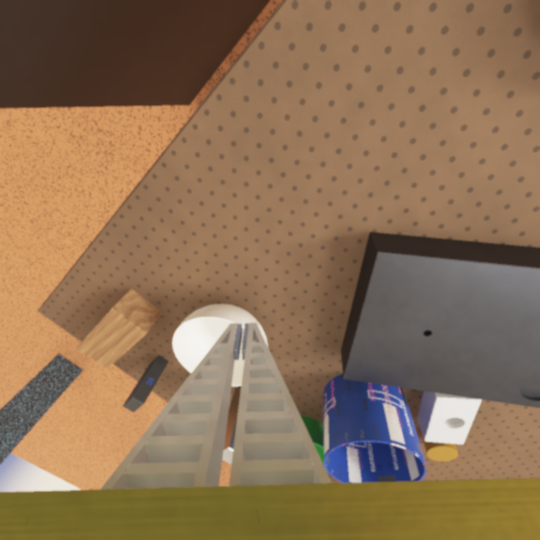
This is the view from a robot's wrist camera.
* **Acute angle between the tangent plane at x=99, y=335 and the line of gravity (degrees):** 90
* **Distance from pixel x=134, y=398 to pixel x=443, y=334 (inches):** 11
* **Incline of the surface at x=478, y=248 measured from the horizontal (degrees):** 90
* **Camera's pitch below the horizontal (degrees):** 58
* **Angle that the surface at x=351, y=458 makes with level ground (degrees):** 90
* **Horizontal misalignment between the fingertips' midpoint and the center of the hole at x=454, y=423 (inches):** 10
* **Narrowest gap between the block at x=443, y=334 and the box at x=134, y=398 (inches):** 7
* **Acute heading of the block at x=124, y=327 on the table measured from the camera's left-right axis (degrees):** 45
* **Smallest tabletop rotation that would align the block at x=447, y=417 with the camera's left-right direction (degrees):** 83
